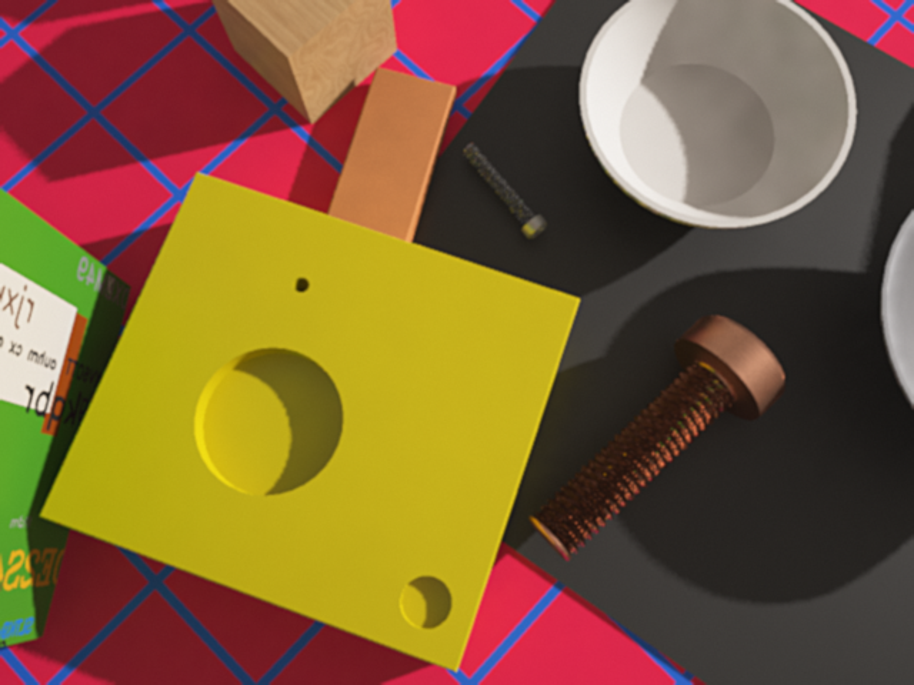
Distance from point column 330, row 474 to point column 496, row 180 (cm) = 13.0
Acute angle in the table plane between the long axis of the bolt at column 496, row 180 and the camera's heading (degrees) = 37
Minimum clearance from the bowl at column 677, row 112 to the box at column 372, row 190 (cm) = 5.2
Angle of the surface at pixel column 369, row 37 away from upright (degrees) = 0
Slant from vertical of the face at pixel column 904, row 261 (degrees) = 37
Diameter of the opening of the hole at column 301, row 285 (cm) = 0.6
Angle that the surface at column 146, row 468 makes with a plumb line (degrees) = 90
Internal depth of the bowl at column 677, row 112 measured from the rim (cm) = 2.7
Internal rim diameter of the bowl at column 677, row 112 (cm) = 9.4
